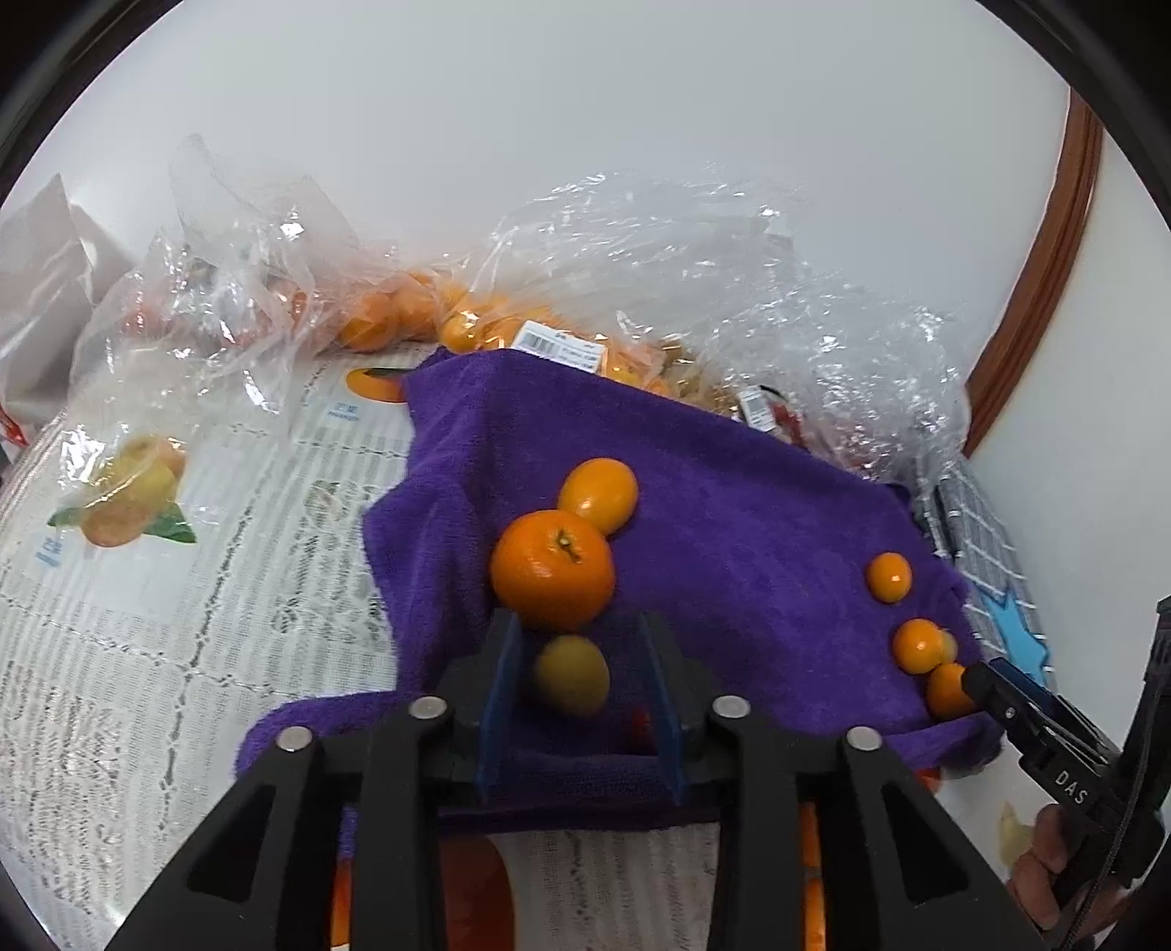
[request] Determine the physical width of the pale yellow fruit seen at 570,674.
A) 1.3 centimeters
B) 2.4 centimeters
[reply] B)
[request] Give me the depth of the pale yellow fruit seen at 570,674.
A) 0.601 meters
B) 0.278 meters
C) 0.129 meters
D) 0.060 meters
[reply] C)
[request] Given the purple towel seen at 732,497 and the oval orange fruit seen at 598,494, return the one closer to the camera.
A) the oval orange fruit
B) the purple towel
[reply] A)
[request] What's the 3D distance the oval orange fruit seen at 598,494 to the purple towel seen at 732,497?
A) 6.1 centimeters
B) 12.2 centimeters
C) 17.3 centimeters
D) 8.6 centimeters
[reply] B)
